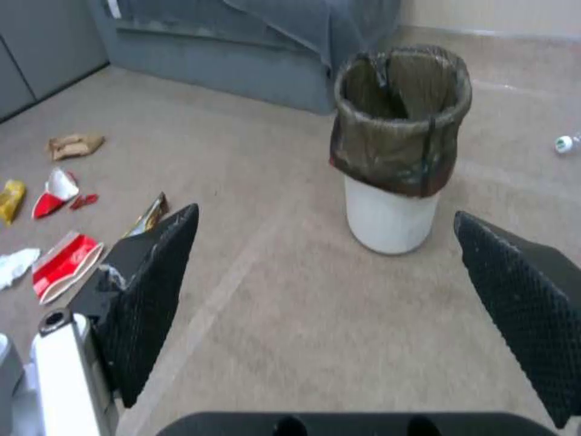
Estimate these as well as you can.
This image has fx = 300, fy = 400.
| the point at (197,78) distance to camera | 135cm |
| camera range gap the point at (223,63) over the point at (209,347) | 63cm |
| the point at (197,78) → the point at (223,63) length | 20cm |
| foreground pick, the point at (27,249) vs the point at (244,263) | the point at (244,263) |
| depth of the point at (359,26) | 97cm |
